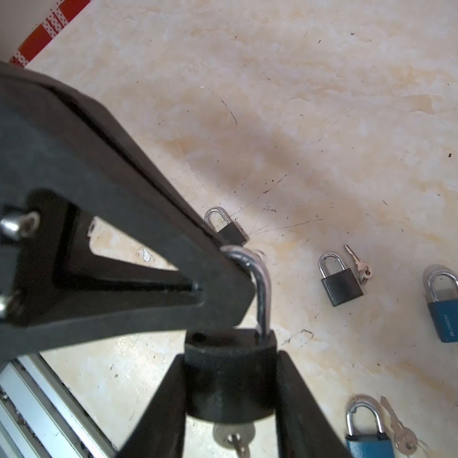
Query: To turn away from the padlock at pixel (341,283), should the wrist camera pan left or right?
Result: left
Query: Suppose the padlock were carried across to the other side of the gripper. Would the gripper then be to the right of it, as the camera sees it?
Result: yes
